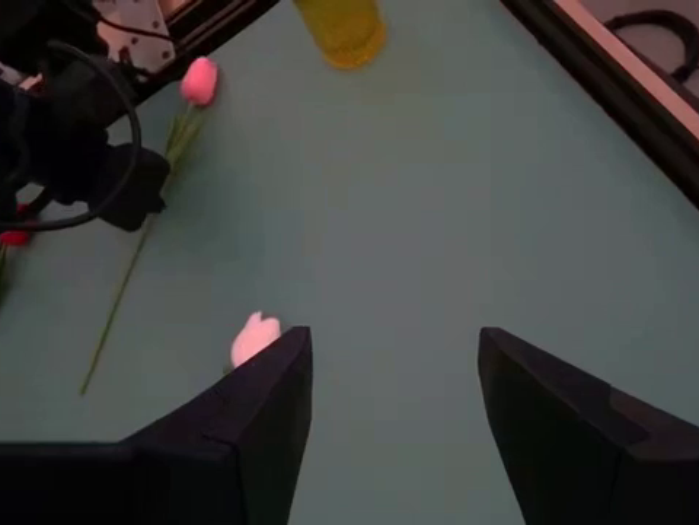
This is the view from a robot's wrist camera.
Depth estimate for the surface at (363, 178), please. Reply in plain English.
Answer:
Relative to the camera, the surface at (363, 178) sits at a depth of 38.6 cm.
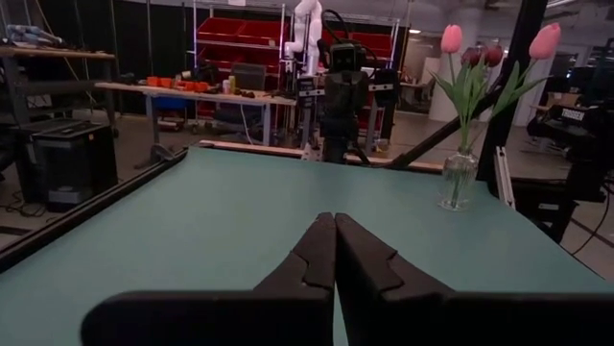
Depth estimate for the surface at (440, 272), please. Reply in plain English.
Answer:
Relative to the camera, the surface at (440, 272) sits at a depth of 40.9 cm.
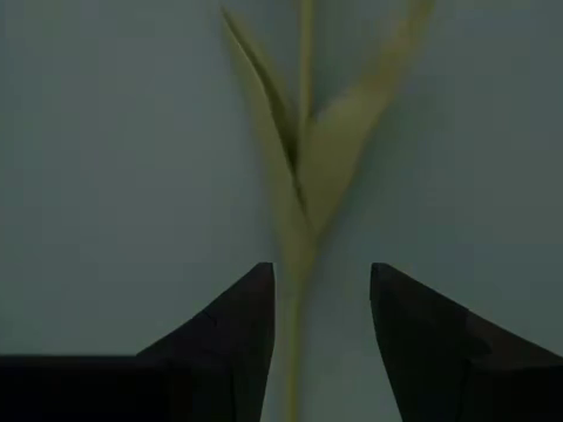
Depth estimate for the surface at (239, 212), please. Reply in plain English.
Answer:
Relative to the camera, the surface at (239, 212) sits at a depth of 13.8 cm.
